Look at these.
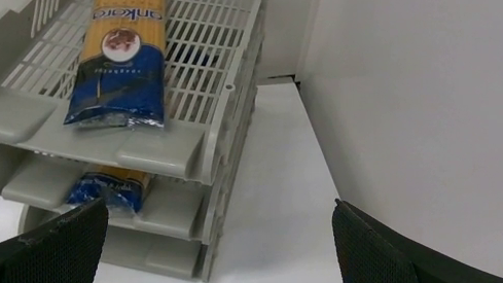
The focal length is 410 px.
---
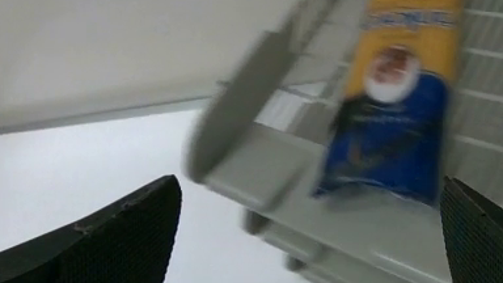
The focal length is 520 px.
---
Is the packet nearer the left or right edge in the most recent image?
Right.
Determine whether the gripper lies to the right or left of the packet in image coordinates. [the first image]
Right.
